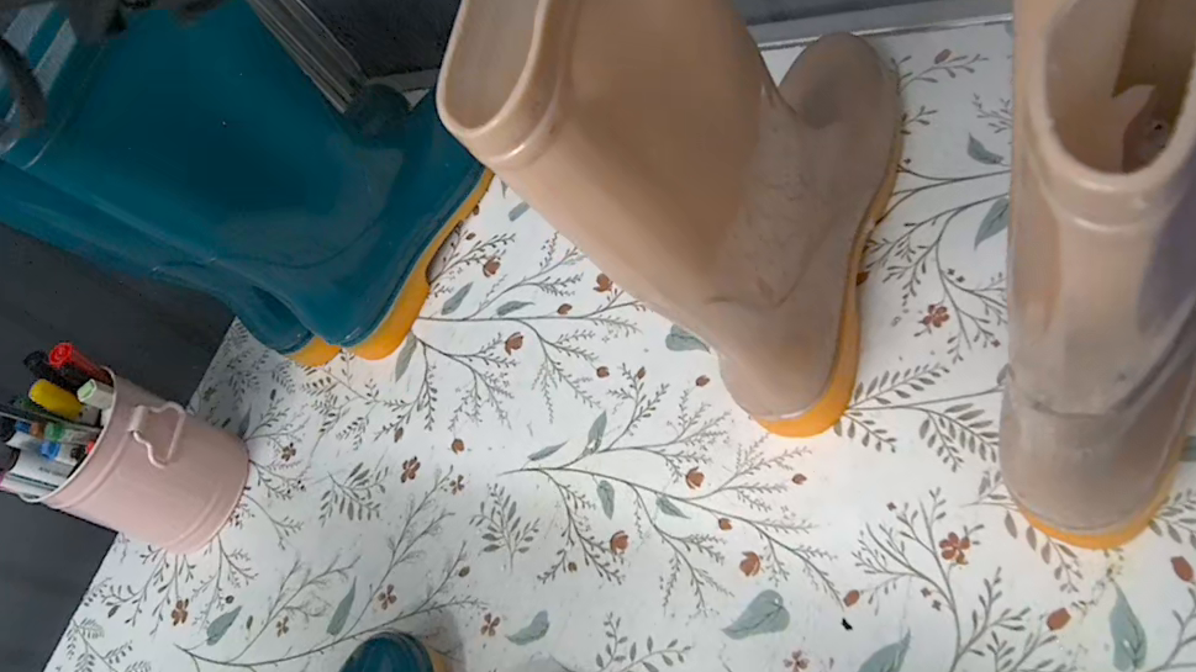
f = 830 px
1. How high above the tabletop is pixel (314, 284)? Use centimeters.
About 8.0 cm
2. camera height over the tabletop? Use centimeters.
About 39.4 cm
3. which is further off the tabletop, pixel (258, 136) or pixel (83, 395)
Pixel (258, 136)
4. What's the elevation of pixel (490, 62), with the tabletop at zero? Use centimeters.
About 26.4 cm
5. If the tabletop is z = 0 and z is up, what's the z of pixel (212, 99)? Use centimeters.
About 19.9 cm
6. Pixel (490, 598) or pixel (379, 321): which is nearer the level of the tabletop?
Pixel (490, 598)
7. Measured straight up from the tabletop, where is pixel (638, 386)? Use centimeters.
About 0.0 cm
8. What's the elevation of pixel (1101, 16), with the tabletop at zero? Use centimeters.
About 26.4 cm
